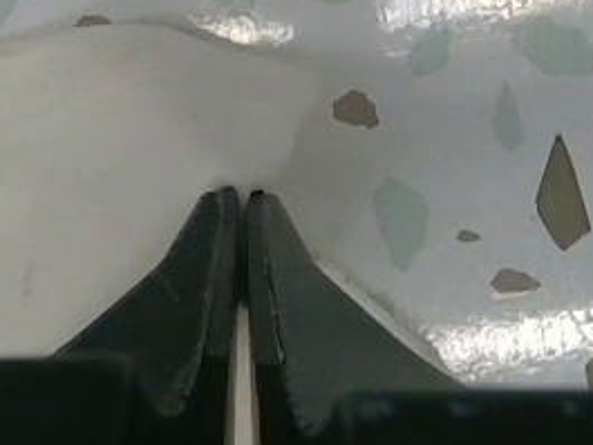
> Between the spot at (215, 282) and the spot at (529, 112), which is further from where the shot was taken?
the spot at (529, 112)
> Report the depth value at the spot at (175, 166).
about 21.1 cm
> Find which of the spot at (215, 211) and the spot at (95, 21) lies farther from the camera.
the spot at (95, 21)
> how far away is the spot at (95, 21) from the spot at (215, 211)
about 9.2 cm
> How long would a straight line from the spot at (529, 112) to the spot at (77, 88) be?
about 10.7 cm
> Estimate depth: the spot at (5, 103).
about 20.8 cm
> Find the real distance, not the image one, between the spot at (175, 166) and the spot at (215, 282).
about 11.0 cm
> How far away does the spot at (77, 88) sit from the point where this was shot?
about 20.7 cm
